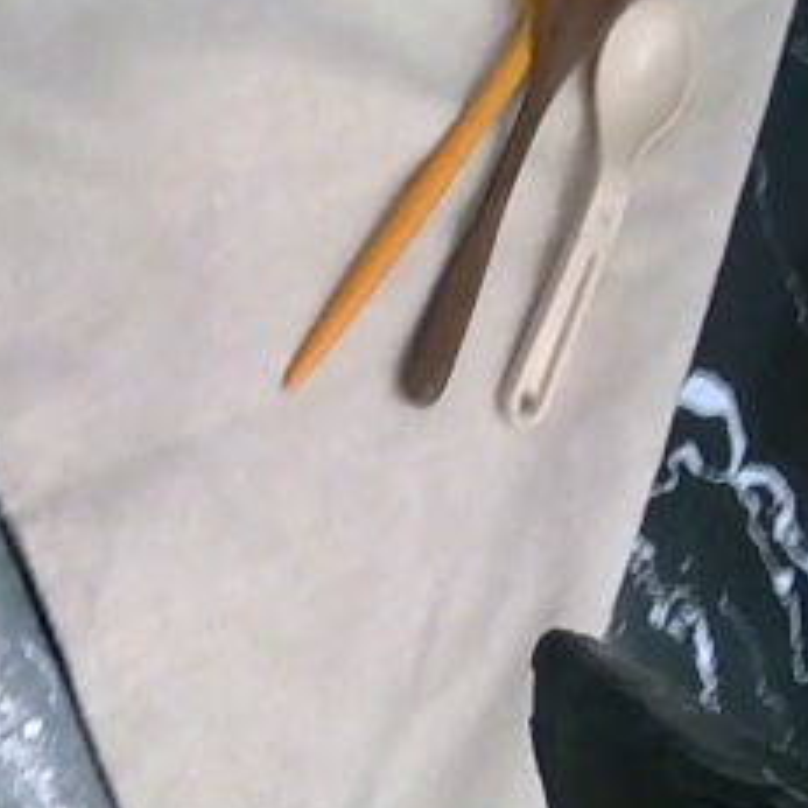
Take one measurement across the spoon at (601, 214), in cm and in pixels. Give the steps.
Real size ≈ 12.8 cm
Opposite edges: (545, 411), (664, 1)
Apparent size = sqrt((664 - 545)^2 + (411 - 1)^2) = 427 px
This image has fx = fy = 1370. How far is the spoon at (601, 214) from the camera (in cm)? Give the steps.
Distance = focal length * real size / apparent size = 1370 * 12.8 / 427 = 41.1 cm
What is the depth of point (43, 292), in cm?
33.5
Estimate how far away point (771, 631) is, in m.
0.445
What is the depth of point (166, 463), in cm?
35.1
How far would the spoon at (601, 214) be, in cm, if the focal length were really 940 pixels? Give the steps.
Distance = focal length * real size / apparent size = 940 * 12.8 / 427 = 28.2 cm
